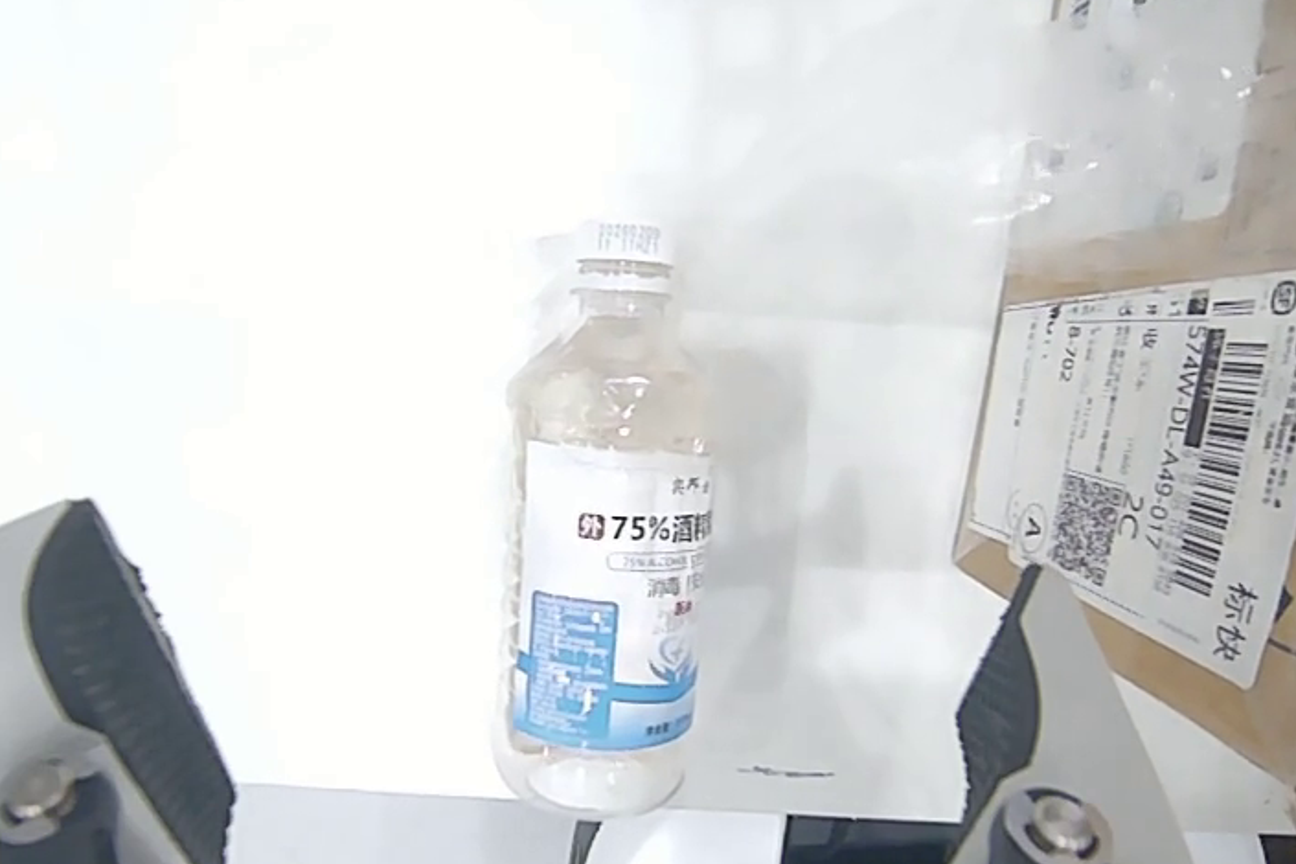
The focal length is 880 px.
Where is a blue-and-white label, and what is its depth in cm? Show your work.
Pixel: (613, 534)
Edges: (602, 749), (621, 452)
Span in the image = sqrt((621 - 602)**2 + (749 - 452)**2) = 298 px
Real span ~ 8.9 cm
Depth = focal length * real span / span in the image = 880 * 8.9 / 298 = 26.3 cm
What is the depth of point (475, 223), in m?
0.288
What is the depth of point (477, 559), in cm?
31.7
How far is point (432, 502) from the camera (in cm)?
31.2
